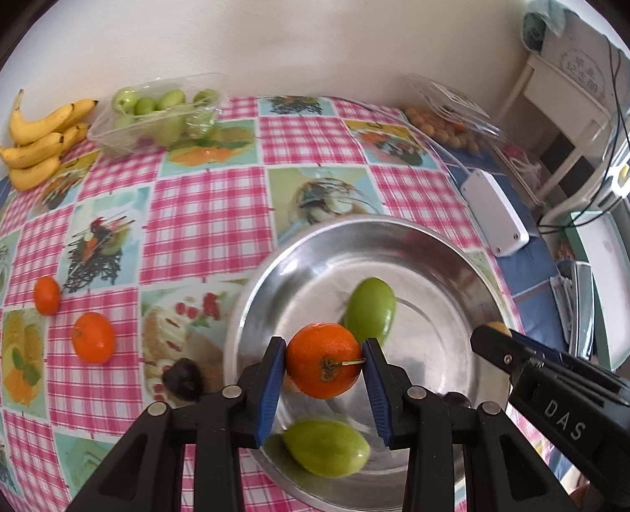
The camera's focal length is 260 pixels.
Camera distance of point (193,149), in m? 0.27 meters
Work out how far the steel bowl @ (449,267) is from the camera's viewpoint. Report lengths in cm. 21 centimeters
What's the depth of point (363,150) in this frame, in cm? 31 centimeters
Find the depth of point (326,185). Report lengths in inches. 10 inches
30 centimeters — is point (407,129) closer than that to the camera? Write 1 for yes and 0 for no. 0
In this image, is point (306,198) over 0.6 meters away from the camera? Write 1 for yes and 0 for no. 0
